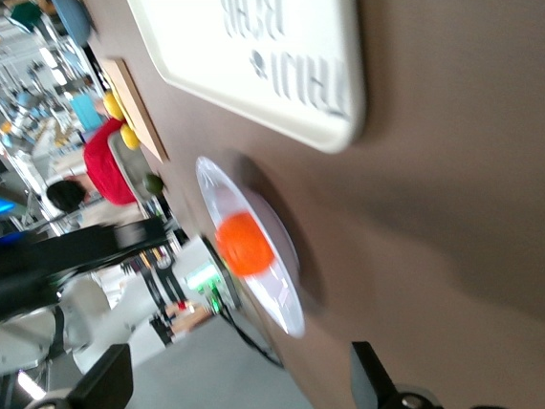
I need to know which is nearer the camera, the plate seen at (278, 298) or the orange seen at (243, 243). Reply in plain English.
In this photo, of the plate seen at (278, 298) and the orange seen at (243, 243), the one closer to the camera is the orange.
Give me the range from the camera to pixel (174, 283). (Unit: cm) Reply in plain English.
The camera is separated from pixel (174, 283) by 90.4 cm.
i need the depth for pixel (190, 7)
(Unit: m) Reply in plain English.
Seen from the camera, pixel (190, 7) lies at a depth of 0.308 m.
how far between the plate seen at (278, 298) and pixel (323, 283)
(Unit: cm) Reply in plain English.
Going straight from the plate seen at (278, 298) to pixel (323, 283) covers 10.3 cm.
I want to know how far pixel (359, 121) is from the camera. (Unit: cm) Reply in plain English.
From the lens, pixel (359, 121) is about 18.5 cm away.
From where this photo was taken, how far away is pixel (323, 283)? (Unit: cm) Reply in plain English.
The distance between the lens and pixel (323, 283) is 35.4 cm.
